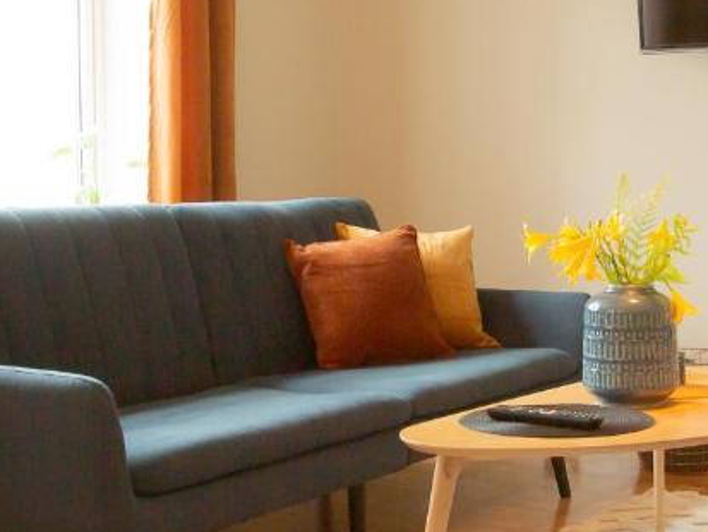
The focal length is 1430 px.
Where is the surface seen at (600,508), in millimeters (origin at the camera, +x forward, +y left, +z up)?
(4150, -721, -708)

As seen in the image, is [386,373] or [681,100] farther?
[681,100]

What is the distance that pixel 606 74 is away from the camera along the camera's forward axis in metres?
5.19

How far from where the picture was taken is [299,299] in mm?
4293

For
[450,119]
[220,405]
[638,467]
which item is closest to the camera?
[220,405]

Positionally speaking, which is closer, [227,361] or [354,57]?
[227,361]

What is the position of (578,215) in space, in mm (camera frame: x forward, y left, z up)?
(5320, -841, 189)

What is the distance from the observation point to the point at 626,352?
9.79 feet

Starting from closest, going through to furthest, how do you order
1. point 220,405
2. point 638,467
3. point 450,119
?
point 220,405, point 638,467, point 450,119

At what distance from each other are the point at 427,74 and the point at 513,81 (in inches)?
15.2

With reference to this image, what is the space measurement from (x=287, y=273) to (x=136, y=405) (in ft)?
2.60

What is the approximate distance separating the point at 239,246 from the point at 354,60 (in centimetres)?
185

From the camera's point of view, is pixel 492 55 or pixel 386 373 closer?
pixel 386 373

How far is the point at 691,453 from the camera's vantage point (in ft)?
15.4

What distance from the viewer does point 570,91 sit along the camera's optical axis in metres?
5.29

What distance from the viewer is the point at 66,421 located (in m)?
2.79

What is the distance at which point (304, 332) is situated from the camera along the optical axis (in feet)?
14.1

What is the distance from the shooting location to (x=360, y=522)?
3.63 m

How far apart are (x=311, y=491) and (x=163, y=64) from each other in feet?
6.69

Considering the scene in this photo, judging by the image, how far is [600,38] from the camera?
17.0 feet

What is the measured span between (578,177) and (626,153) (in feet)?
0.71

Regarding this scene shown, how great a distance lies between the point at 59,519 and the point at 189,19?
2447 millimetres

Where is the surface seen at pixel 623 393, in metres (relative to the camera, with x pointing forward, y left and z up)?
(3.01, -0.57, -0.27)
